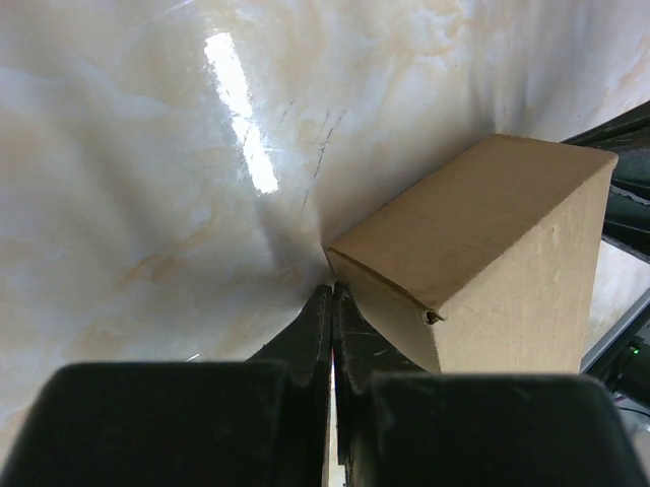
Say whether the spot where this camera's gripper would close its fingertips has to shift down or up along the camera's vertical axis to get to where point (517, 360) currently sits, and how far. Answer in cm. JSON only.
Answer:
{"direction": "down", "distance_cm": 2.5}

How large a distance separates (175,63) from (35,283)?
0.06m

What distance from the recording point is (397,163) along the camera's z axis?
0.15m

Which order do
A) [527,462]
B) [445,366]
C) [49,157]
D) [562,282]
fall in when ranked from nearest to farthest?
[527,462], [49,157], [445,366], [562,282]

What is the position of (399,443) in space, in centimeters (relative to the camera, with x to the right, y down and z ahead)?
(0.5, 1.5, 3.0)

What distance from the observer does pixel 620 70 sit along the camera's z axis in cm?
22.2

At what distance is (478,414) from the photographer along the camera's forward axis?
3.1 cm

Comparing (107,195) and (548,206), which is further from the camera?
(548,206)

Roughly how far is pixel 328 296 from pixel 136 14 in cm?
9.0

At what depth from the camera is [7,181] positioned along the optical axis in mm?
85

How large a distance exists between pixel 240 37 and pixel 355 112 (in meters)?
0.04

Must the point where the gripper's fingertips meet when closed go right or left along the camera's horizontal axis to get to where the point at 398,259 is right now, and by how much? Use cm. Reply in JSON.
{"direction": "right", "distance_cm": 2.0}

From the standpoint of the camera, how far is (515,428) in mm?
31

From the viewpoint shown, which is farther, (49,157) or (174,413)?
(49,157)

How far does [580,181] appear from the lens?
13.0cm

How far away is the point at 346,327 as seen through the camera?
0.10m

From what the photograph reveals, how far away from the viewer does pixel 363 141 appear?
136mm

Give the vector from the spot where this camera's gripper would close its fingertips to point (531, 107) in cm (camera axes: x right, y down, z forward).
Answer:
(9.4, -8.4, 3.7)

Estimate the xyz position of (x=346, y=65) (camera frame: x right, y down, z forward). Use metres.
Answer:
(0.005, -0.055, 0.122)

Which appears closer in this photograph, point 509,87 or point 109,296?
point 109,296

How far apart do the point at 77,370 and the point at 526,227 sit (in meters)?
0.12

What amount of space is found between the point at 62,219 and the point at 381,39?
0.345 feet

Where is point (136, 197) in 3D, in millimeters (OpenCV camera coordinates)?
(-50, -12, 101)

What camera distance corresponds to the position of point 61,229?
0.09m

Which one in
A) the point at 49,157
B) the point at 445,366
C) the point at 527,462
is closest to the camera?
the point at 527,462

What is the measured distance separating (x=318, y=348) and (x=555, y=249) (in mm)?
94

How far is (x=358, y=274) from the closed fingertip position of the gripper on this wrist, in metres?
0.02
